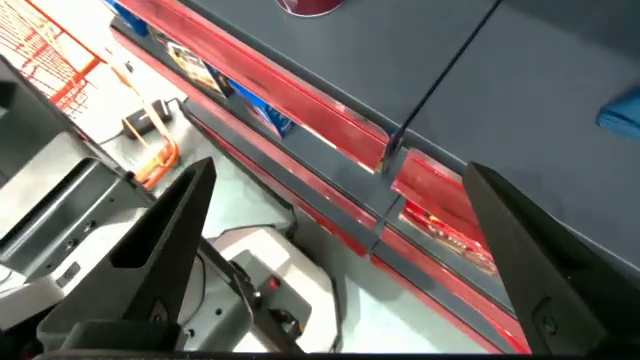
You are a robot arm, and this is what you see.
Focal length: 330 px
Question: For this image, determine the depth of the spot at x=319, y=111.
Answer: around 26.1 cm

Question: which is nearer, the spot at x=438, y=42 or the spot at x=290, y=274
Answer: the spot at x=438, y=42

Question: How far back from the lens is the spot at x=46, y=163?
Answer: around 34.4 cm

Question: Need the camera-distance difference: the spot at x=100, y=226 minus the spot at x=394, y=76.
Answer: around 10.8 cm

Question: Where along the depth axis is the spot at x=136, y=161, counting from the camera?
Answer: around 142.2 cm

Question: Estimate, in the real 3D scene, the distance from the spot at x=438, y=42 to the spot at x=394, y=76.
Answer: around 4.4 cm

